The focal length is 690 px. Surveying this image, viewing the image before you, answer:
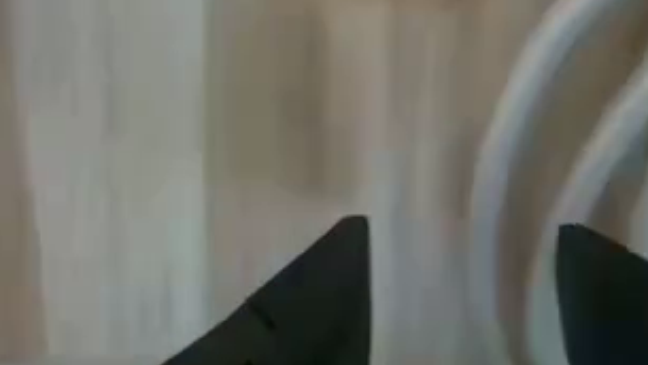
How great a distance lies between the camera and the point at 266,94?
12.1 centimetres

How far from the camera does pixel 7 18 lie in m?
0.117

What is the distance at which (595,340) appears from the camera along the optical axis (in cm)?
8.6

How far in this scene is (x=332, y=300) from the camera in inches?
3.13

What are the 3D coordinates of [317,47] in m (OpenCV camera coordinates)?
(-0.001, -0.023, 0.119)

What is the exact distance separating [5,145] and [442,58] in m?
0.076

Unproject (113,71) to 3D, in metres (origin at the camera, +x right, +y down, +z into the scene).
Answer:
(-0.035, -0.019, 0.119)

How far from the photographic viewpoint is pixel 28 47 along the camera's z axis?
118 millimetres

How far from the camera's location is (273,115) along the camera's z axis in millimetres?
122

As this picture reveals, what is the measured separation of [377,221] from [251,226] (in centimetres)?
2.3

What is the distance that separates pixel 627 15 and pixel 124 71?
0.291 feet

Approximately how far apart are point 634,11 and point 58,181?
0.106m

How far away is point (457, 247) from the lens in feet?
0.431

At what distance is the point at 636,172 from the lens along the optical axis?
0.414 ft

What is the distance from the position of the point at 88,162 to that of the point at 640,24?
0.101 meters

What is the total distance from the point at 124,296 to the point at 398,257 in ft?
0.166

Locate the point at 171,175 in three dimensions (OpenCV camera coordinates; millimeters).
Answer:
(-26, -2, 125)

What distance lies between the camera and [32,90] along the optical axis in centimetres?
12.0
